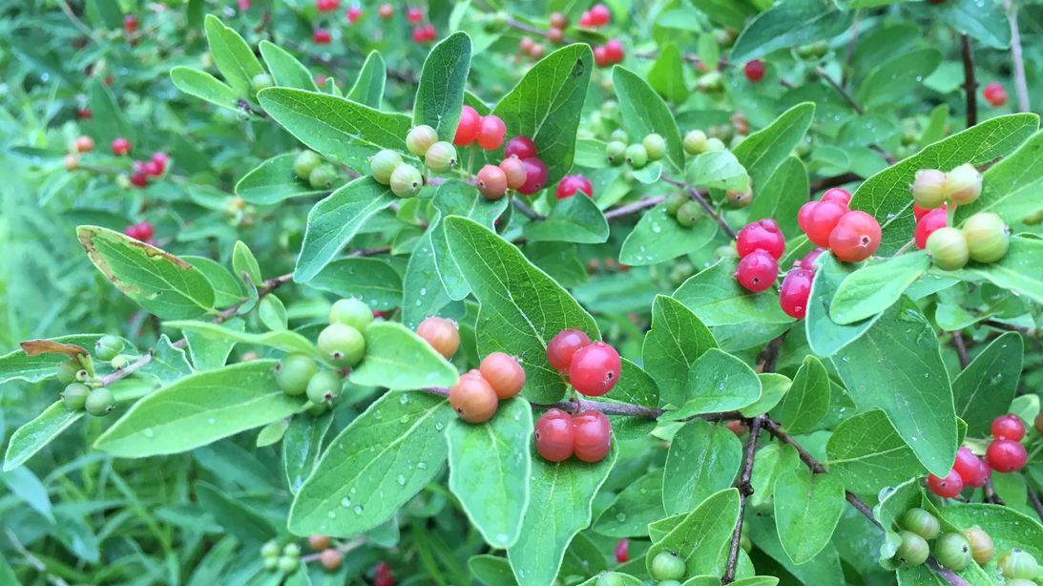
Prompt: What's the biggest dimension of the green leaf at <199, 411>? Give it in centimeters. Return JSON.
Response: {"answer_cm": 3.0}

Prompt: How long is the pair of red berries at <841, 227> from one end to the other? Give it in centimeters. Return JSON.
Response: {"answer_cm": 1.4}

Prompt: In this picture, how far from the camera is the pair of red berries at <841, 227>? Give it in centimeters. Return JSON.
Response: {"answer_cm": 16.4}

